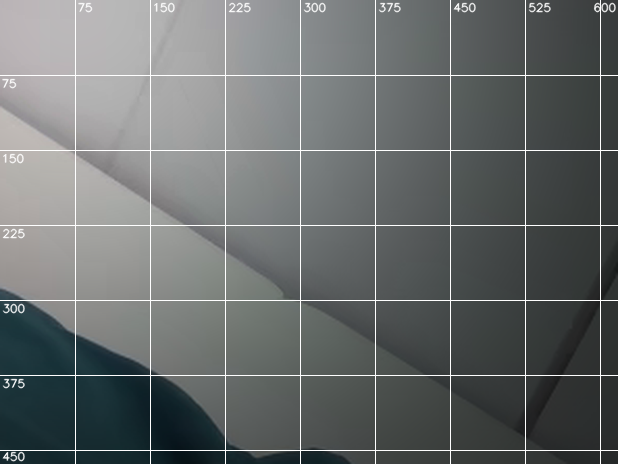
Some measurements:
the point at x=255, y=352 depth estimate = 70.8 cm
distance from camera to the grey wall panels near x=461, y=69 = 83.1 cm
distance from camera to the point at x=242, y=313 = 77.3 cm
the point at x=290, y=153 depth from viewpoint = 88.7 cm
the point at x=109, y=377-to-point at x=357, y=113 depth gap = 31.4 cm
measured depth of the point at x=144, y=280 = 74.6 cm
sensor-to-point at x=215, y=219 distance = 91.1 cm
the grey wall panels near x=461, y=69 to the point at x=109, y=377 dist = 37.6 cm
